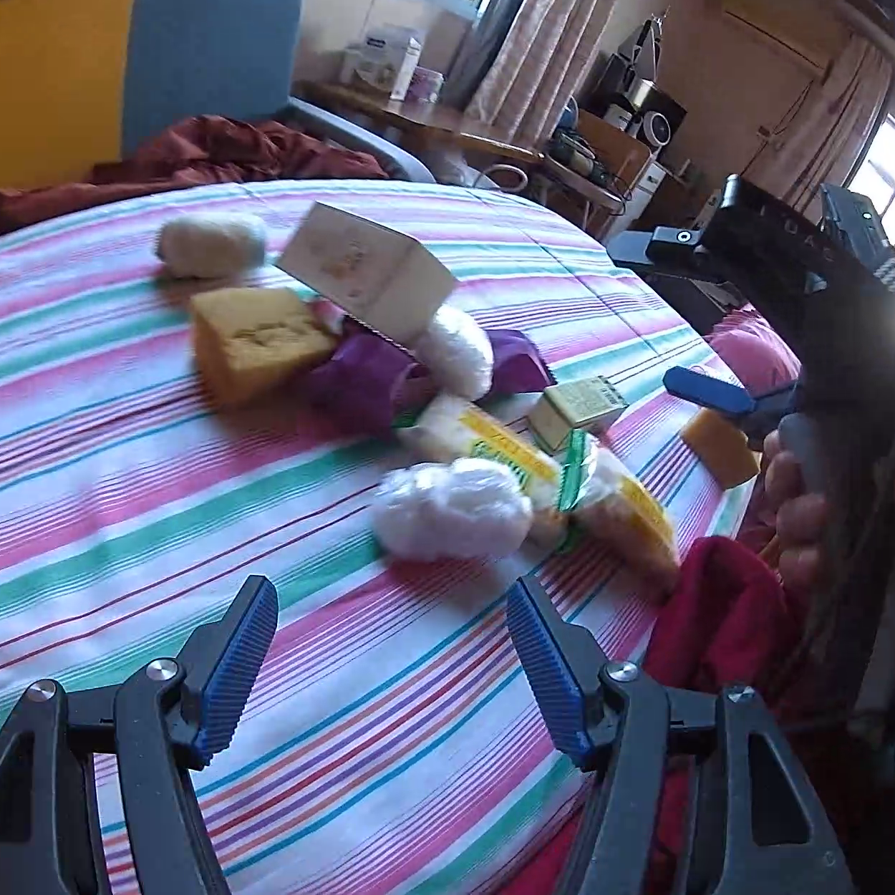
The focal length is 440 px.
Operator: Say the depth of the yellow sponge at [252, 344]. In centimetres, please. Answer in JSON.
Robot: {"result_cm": 19.6}
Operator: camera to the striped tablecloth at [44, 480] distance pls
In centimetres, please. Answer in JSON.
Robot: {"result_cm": 15.2}
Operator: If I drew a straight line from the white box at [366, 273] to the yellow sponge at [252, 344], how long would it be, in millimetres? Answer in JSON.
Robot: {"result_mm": 69}
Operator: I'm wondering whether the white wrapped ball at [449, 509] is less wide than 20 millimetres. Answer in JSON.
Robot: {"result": false}
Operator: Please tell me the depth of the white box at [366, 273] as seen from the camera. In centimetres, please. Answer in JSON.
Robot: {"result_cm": 21.0}
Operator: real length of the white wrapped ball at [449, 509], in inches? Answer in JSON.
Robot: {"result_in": 2.7}
